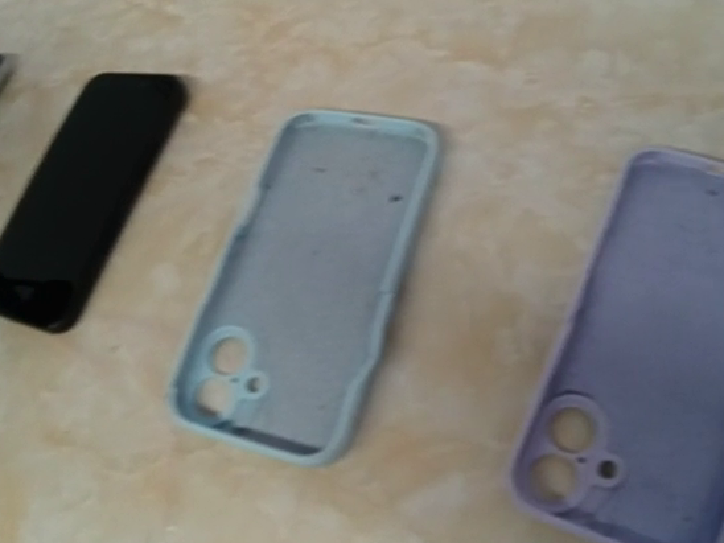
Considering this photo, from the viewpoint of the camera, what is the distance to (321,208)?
292 millimetres

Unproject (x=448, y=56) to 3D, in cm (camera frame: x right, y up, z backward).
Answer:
(4.2, 10.4, -31.4)

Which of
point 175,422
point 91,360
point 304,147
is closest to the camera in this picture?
point 175,422

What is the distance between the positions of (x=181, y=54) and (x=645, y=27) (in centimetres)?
24.6

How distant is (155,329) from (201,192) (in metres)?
0.07

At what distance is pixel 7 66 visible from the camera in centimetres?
39.7

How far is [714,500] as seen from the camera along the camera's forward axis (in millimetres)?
201

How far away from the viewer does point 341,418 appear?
0.25 metres

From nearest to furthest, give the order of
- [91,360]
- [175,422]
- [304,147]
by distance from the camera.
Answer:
[175,422] < [91,360] < [304,147]

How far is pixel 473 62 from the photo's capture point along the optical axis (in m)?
0.31

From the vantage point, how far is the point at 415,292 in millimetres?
264

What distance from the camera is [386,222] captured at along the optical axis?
0.921ft

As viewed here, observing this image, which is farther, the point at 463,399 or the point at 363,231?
the point at 363,231

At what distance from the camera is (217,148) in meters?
0.32

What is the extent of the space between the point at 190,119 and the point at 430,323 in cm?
17.0

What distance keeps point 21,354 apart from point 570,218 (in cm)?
25.3

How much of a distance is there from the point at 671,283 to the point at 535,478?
0.09 metres

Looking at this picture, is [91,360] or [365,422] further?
[91,360]

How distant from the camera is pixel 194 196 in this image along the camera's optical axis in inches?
12.31

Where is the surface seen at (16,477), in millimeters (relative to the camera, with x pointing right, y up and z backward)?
(-151, -90, -268)

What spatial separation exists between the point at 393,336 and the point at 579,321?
70 mm

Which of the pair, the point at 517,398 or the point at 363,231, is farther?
the point at 363,231

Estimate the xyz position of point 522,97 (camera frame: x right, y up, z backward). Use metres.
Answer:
(0.072, 0.078, -0.294)
